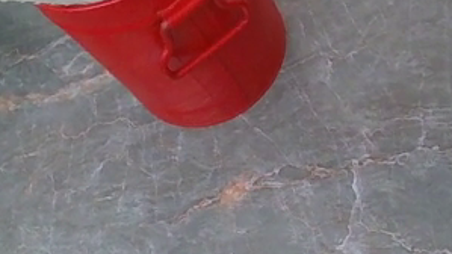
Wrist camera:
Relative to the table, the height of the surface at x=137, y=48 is 8.4 centimeters.
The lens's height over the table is 27.4 centimeters.
